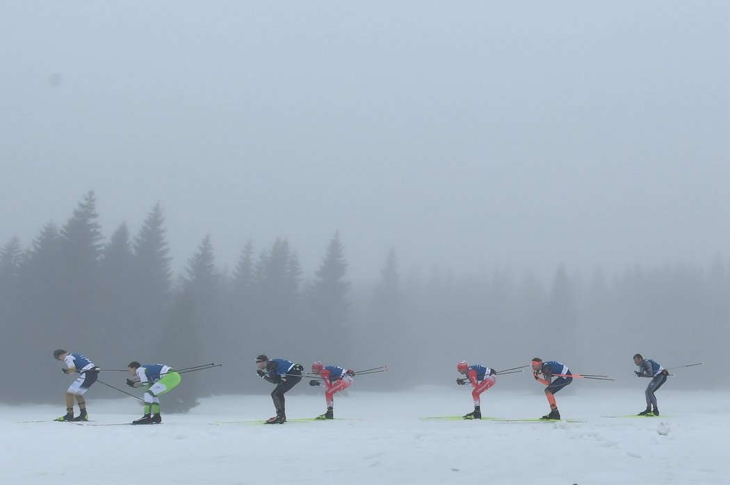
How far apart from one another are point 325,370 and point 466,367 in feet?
17.2

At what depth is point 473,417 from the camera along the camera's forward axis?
67.6ft

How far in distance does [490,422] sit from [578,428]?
11.9 feet

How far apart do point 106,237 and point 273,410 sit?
1751 cm

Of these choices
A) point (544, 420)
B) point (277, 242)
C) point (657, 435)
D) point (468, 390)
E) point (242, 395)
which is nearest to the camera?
point (657, 435)

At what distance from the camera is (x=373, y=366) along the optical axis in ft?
225

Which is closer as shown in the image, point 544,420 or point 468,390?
point 544,420

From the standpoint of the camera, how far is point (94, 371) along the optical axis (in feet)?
60.5

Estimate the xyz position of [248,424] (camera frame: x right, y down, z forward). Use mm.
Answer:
(-3409, 5342, 16938)

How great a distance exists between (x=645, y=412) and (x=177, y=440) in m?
17.0

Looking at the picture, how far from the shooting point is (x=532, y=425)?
15492mm

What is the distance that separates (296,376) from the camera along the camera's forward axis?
18.2m

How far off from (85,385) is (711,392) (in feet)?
242

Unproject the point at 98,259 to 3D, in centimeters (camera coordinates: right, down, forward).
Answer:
(-1970, 126, 4275)

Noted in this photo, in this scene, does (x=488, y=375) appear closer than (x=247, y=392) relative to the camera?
Yes

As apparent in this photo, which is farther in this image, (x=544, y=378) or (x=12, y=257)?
(x=12, y=257)

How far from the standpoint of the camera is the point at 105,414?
28953mm

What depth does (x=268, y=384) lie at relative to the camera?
5084cm

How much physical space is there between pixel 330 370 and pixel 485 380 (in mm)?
5774

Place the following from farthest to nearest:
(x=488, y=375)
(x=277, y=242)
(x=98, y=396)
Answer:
(x=277, y=242), (x=98, y=396), (x=488, y=375)

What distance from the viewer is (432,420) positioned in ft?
64.3

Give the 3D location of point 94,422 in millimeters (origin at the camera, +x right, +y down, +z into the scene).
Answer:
(-8021, 5344, 17141)

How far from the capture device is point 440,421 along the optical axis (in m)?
19.1
